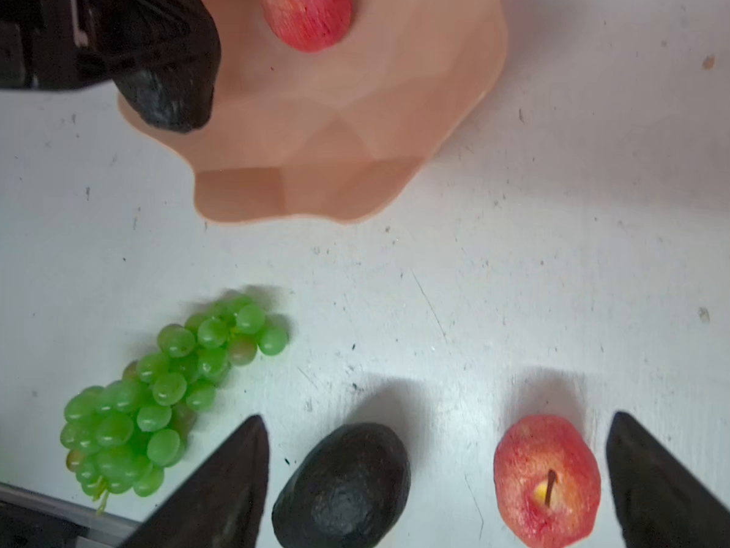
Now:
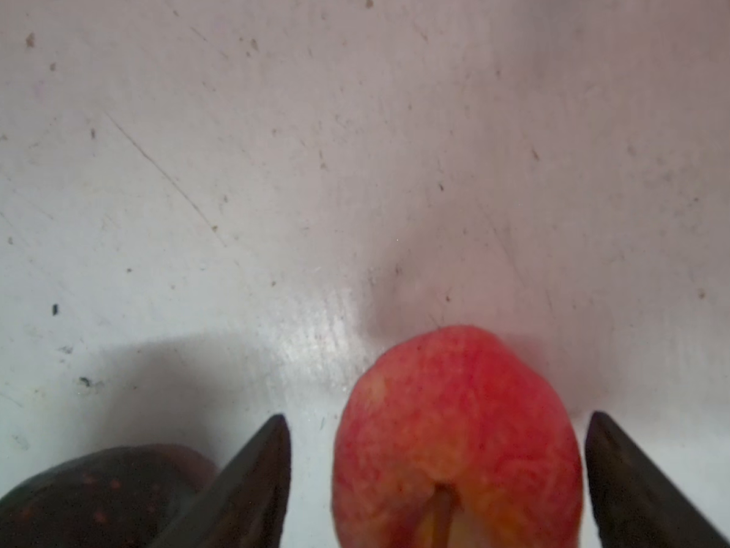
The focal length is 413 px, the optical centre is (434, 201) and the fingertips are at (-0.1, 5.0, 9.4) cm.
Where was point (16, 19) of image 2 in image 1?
[384, 219]
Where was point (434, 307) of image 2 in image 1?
[540, 403]
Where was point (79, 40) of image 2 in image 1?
[409, 236]
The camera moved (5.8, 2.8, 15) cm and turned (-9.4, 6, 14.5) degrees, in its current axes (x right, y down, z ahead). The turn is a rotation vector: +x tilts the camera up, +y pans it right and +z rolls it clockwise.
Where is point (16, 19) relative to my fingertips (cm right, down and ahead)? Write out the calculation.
Match in image 1: (384, 219)
Lens distortion: small
Without the rotation = (384, 219) rotated by (9.4, -6, -14.5) degrees = (337, 169)
Parallax in x = 337 - 16 = 321 px
Pixels from centre = 337 - 434 = -97 px
Depth = (focal length * move right - pixels from centre * move ahead) / parallax = (413 * 5.8 - (-97) * 15) / 321 = (2395.4 - (-1455)) / 321 = 3850.4 / 321 = 12.0 cm
Right of the camera ~ -12.2 cm
Down from the camera ~ -5.0 cm
Offset = (right, down, depth) - fingertips = (-12.2, -5.0, 12.0) - (-0.1, 5.0, 9.4) = (-12.1, -10.0, 2.6) cm
Would the fingertips close on that exact spot? no
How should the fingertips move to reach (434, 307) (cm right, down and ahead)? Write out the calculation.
Match in image 1: (540, 403)
Lens distortion: small
Without the rotation = (540, 403) rotated by (9.4, -6, -14.5) degrees = (526, 297)
Parallax in x = 526 - 434 = 92 px
Pixels from centre = 526 - 434 = 92 px
Depth = (focal length * move right - pixels from centre * move ahead) / parallax = (413 * 5.8 - 92 * 15) / 92 = (2395.4 - 1380) / 92 = 1015.4 / 92 = 11.0 cm
Right of the camera = (x - centre x) * depth / focal length = (434 - 434) * 11.0 / 413 = 0.0 cm
Down from the camera = (y - centre y) * depth / focal length = (307 - 201) * 11.0 / 413 = 2.8 cm
Offset = (right, down, depth) - fingertips = (0.0, 2.8, 11.0) - (-0.1, 5.0, 9.4) = (0.1, -2.2, 1.6) cm
Would the fingertips close on that exact spot? no
